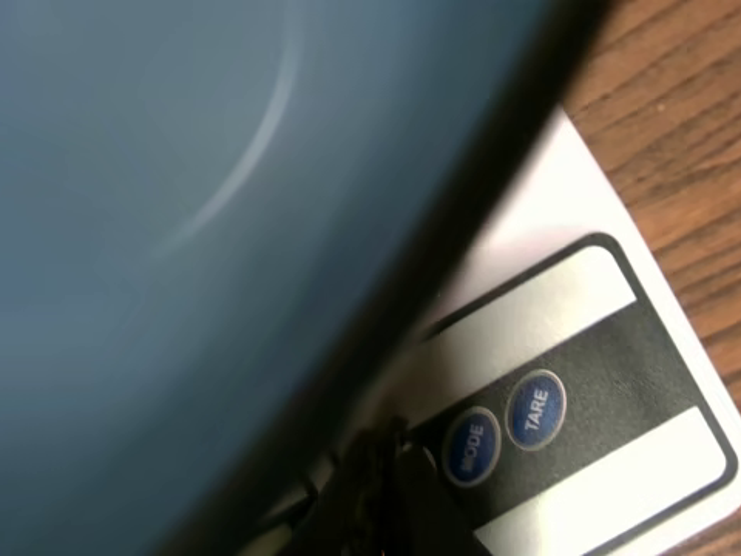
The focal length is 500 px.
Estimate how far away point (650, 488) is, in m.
0.096
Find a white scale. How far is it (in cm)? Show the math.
Location: (561, 396)
Edges: (460, 269), (721, 518)
Apparent size = sqrt((721 - 460)**2 + (518 - 269)**2) = 361 px
Actual size ~ 7.1 cm
Distance from the camera = focal length * actual size / apparent size = 500 * 7.1 / 361 = 9.8 cm
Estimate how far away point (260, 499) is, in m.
0.092
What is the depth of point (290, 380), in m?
0.095
